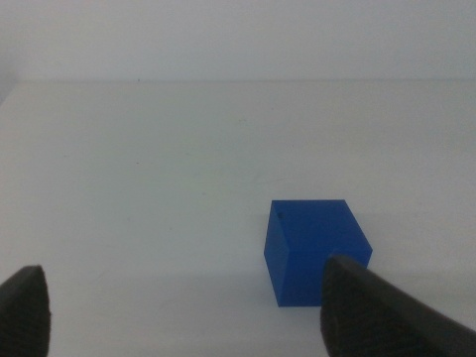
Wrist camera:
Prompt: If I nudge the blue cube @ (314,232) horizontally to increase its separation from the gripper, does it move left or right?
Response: Right

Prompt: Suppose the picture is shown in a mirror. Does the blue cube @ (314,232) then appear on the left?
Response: Yes

